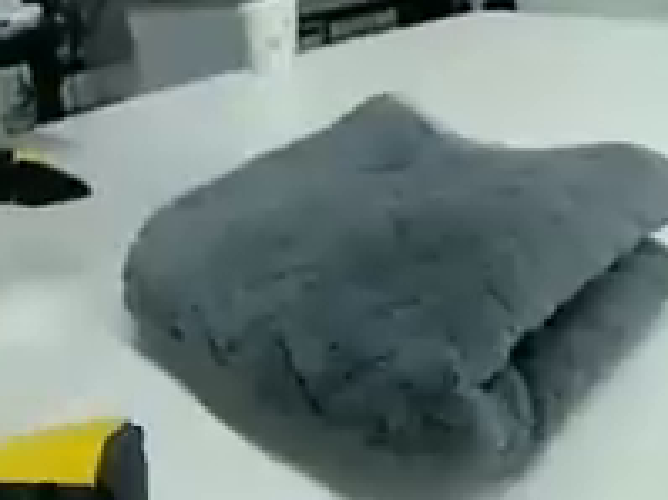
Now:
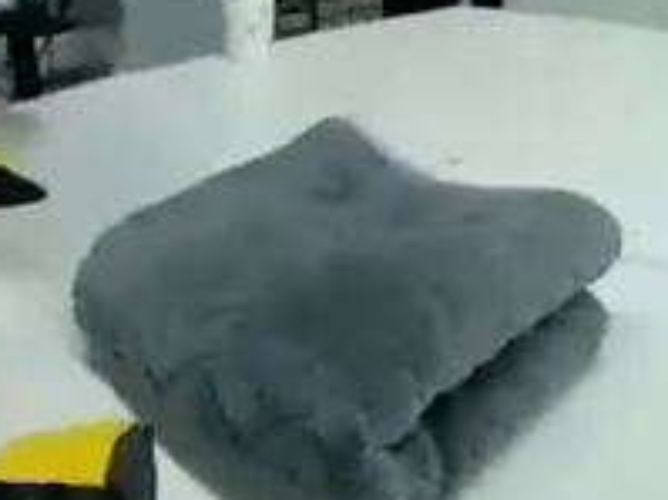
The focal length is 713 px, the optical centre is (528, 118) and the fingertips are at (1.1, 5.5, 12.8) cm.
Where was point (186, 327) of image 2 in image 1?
[251, 290]
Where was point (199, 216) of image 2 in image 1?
[248, 197]
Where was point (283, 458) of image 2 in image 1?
[366, 407]
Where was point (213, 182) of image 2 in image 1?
[260, 163]
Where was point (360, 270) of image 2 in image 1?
[429, 220]
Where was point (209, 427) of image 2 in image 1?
[274, 391]
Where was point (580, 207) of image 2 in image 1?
[639, 157]
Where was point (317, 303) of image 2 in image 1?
[388, 253]
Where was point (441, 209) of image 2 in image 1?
[497, 169]
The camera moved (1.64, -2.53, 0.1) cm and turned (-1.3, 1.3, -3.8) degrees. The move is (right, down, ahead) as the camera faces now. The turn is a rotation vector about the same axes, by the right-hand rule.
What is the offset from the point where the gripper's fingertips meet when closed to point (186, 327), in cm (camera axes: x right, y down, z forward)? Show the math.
In image 1: (251, 290)
Lens distortion: too large to triangulate
Estimated depth ≈ 21.3 cm
Right of the camera ≈ -11.5 cm
Down from the camera ≈ 7.1 cm
Offset = (right, down, depth) - fingertips = (-11.5, 7.1, 21.3) - (1.1, 5.5, 12.8) = (-12.6, 1.6, 8.5) cm
Would closing now pinch that exact spot? no
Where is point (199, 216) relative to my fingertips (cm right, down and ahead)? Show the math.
In image 1: (248, 197)
Lens distortion: too large to triangulate
Estimated depth ≈ 27.8 cm
Right of the camera ≈ -14.0 cm
Down from the camera ≈ 4.2 cm
Offset = (right, down, depth) - fingertips = (-14.0, 4.2, 27.8) - (1.1, 5.5, 12.8) = (-15.1, -1.3, 15.0) cm
Would closing now pinch that exact spot? no
